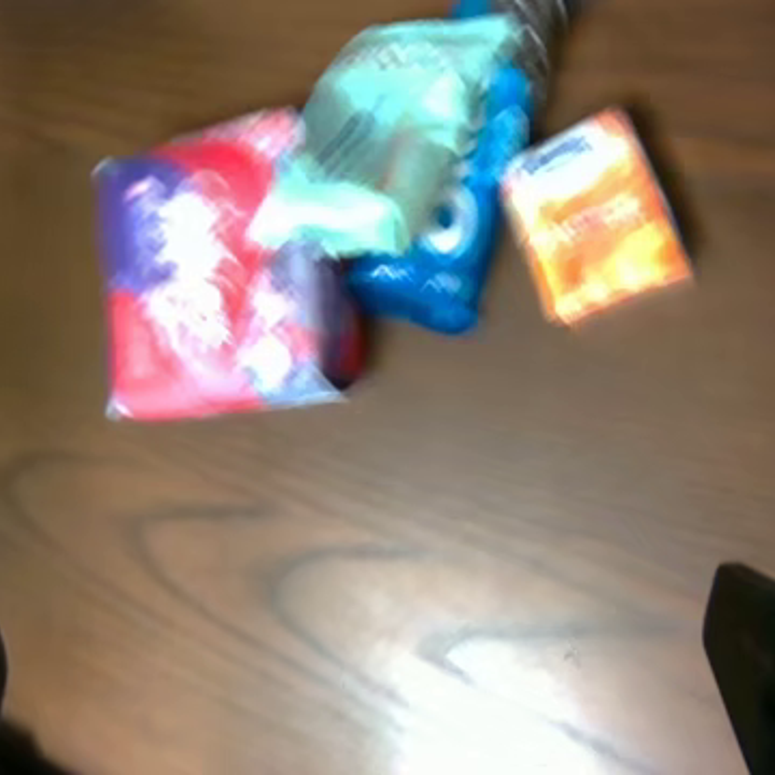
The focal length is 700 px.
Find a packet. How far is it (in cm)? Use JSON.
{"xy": [586, 205], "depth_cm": 27.8}
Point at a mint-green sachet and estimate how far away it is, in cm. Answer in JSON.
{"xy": [390, 115], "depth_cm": 29.5}
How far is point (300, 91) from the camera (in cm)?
36.7
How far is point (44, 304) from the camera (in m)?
0.444
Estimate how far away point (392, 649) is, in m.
0.342
